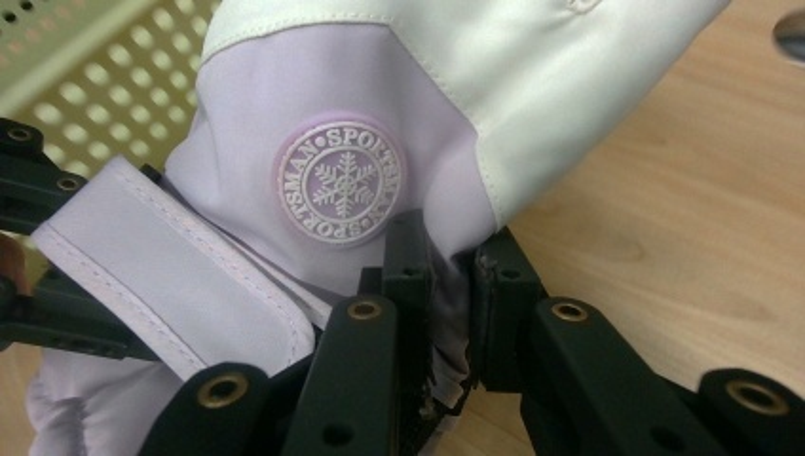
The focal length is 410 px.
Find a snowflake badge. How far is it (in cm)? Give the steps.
Location: (338, 173)
Opposite edges: (278, 183), (401, 183)
Apparent size = 401 - 278 = 123 px
True size ≈ 2.7 cm
Distance = focal length * true size / apparent size = 410 * 2.7 / 123 = 9.0 cm
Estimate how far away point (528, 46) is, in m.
0.080
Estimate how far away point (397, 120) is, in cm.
8.8
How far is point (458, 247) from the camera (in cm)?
9.4
